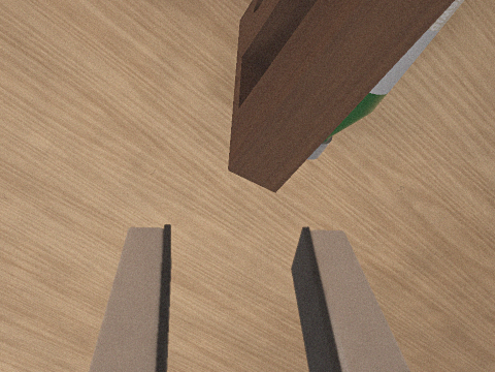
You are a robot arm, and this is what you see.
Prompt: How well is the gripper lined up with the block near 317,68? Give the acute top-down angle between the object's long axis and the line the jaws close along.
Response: 64 deg.

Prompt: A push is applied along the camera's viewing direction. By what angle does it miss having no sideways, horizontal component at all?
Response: 43 deg.

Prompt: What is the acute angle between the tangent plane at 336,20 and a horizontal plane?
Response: 90 deg.

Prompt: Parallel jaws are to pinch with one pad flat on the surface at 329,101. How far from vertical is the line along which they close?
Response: 0 deg.

